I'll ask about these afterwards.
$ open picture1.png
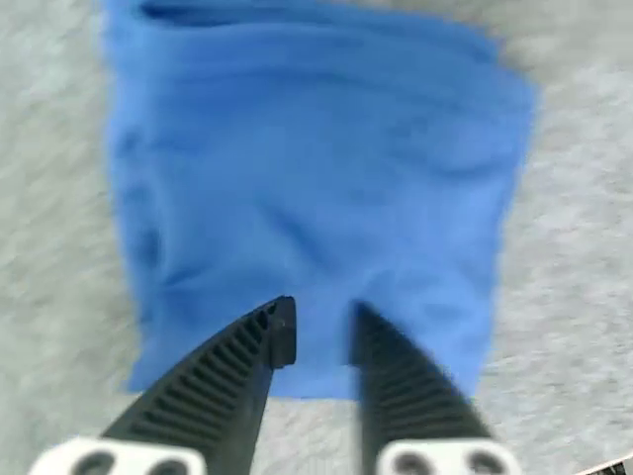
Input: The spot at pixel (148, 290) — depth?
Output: 7.7 inches
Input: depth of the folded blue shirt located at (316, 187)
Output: 7.3 inches
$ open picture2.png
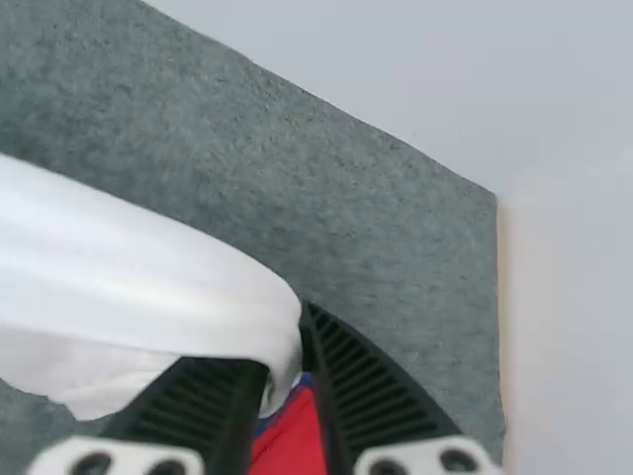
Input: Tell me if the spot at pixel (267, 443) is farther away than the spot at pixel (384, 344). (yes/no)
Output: No
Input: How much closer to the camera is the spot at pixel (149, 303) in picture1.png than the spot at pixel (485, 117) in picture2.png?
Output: 11.5 inches
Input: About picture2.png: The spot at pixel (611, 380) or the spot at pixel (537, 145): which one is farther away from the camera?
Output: The spot at pixel (537, 145)
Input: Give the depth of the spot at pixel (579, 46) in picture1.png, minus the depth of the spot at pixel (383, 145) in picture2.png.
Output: -14.0 inches
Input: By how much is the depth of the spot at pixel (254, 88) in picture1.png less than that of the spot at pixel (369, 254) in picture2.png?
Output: 12.0 inches
